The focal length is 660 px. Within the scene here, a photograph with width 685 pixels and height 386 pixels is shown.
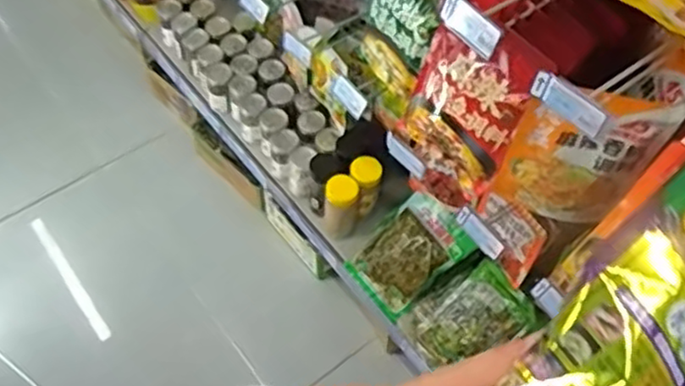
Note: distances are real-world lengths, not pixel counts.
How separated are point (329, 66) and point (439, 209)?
0.378m

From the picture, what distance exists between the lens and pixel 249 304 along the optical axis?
5.776 feet

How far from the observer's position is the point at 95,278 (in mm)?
1778

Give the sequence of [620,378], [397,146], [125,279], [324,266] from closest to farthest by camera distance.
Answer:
[620,378], [397,146], [324,266], [125,279]

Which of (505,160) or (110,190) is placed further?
(110,190)

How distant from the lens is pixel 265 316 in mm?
1740

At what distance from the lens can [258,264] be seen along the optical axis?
5.761ft

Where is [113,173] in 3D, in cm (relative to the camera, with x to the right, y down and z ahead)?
(-62.4, -5.2, 181.4)

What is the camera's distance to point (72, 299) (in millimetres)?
1643

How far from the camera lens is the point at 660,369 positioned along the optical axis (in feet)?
1.013

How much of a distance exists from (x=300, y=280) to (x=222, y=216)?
0.282m

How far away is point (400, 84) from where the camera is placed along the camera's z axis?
3.714ft

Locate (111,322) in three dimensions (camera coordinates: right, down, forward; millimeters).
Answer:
(-619, 348, 1772)

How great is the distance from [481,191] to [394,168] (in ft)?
1.641

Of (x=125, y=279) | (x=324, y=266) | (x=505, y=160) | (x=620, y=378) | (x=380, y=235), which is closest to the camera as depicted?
(x=620, y=378)

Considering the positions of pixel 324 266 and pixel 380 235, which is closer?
pixel 380 235

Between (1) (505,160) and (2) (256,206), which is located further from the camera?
(2) (256,206)

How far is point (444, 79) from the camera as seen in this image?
1.006 m

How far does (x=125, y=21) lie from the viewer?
2.026 meters

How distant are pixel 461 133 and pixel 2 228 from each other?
1.262m

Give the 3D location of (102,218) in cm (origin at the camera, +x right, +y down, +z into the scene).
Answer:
(-65.0, 7.0, 179.5)

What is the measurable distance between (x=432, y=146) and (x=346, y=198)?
0.337 metres

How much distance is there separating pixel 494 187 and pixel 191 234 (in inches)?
40.10
